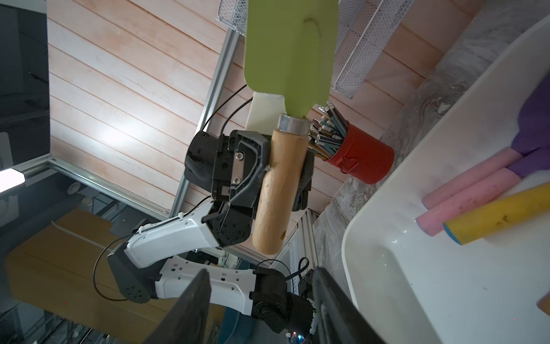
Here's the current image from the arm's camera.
Centering the tool tip on the pink handle located at (485, 190) calls for a sideways translation of 24 centimetres to the right.
Projected onto the approach axis, the distance from the fingertips to the pink handle located at (485, 190) comes to 11 centimetres.
